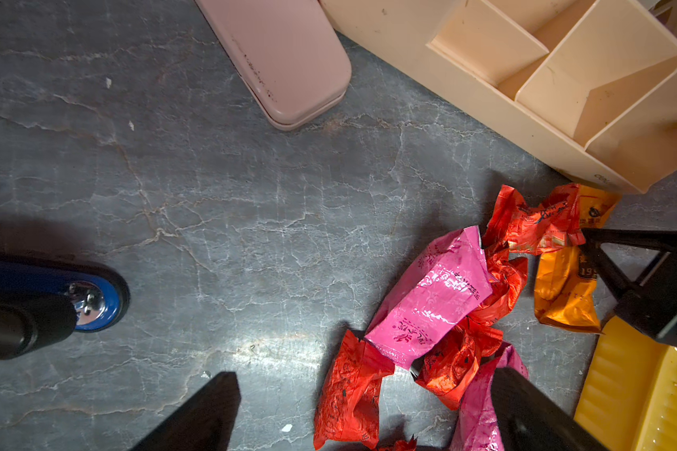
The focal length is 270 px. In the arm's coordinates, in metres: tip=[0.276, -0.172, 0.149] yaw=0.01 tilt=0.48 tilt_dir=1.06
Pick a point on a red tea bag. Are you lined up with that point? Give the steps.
Red tea bag: pixel (346, 420)
Spot straight below the gripper: (325, 285)
Error right in the picture ~ 0.012 m
Error up in the picture ~ -0.091 m
Picture right, in the arm's axes = (cos(yaw), sin(yaw)) = (cos(0.01), sin(0.01)) = (1.000, 0.010)
Picture up, in the arm's axes = (-sin(yaw), cos(yaw)) = (-0.010, 1.000)
Move = error right * picture right + error up * picture up = 0.012 * (1.000, 0.010) + (-0.091) * (-0.010, 1.000) = (0.013, -0.091) m
New position = tip + move = (0.276, -0.172) + (0.013, -0.091) = (0.289, -0.263) m
Length of the move = sqrt(0.013**2 + (-0.091)**2) = 0.092 m
Lined up (within 0.02 m)? 0.092 >= 0.02, so no
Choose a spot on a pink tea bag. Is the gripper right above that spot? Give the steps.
Pink tea bag: pixel (441, 288)
Spot straight below the gripper: (325, 285)
Error right in the picture ~ 0.084 m
Error up in the picture ~ 0.004 m
Picture right, in the arm's axes = (cos(yaw), sin(yaw)) = (cos(0.01), sin(0.01)) = (1.000, 0.010)
Picture up, in the arm's axes = (-sin(yaw), cos(yaw)) = (-0.010, 1.000)
Move = error right * picture right + error up * picture up = 0.084 * (1.000, 0.010) + 0.004 * (-0.010, 1.000) = (0.084, 0.005) m
New position = tip + move = (0.276, -0.172) + (0.084, 0.005) = (0.360, -0.167) m
Length of the move = sqrt(0.084**2 + 0.005**2) = 0.084 m
Lined up (within 0.02 m)? 0.084 >= 0.02, so no
